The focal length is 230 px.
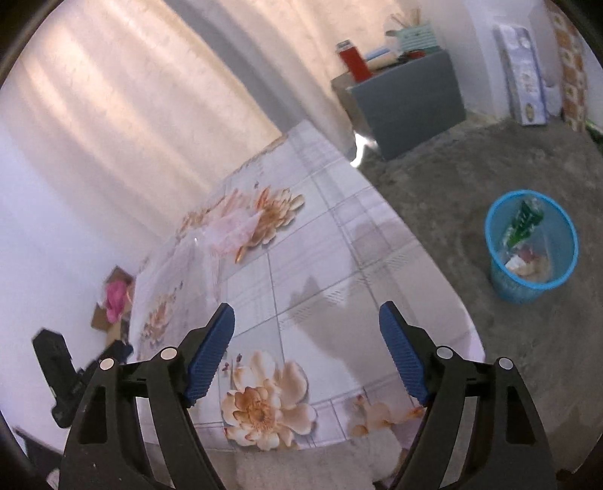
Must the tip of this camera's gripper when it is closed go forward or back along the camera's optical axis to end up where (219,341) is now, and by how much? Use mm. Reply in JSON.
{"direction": "back", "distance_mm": 38}

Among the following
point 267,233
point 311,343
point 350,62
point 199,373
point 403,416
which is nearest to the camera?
point 199,373

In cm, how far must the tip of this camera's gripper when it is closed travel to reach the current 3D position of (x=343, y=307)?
7.2

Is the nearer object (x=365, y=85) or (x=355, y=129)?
(x=365, y=85)

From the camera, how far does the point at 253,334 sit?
23.3cm

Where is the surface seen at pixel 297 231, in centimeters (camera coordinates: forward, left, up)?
(28.6, 1.1, 2.2)

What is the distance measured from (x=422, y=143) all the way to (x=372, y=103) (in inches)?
13.02

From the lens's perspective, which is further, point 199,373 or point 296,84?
point 296,84

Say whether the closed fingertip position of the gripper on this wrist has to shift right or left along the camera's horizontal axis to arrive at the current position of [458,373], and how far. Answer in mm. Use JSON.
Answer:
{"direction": "right", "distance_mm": 50}

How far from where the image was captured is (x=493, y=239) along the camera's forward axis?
0.406 metres

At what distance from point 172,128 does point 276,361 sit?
44.14 inches

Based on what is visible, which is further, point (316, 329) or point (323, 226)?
point (323, 226)

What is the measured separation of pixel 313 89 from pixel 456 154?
686 mm

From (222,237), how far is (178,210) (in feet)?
3.199

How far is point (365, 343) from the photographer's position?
0.162m

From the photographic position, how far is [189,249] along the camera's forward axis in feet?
1.515

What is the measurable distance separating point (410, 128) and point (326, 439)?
3.608 feet

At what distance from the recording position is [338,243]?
23.8cm

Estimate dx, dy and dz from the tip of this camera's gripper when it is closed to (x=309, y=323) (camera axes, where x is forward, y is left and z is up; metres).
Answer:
(0.074, -0.002, -0.031)

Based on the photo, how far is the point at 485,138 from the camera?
72.7 cm

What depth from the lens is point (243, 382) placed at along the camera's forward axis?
0.666ft

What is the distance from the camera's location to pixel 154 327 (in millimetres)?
379

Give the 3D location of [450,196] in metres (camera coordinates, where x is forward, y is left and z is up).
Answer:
(0.707, -0.519, 0.190)

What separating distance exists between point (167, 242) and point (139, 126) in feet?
2.406

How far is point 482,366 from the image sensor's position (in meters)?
0.060

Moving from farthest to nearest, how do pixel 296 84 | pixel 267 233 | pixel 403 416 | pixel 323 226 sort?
pixel 296 84, pixel 267 233, pixel 323 226, pixel 403 416

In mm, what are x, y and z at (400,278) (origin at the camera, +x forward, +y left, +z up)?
(176, -76, -24)
